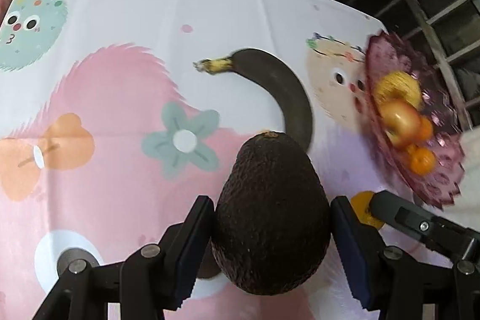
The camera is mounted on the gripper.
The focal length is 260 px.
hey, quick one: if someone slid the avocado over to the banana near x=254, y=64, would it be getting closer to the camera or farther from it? farther
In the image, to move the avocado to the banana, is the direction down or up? up
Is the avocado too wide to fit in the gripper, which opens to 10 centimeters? No.
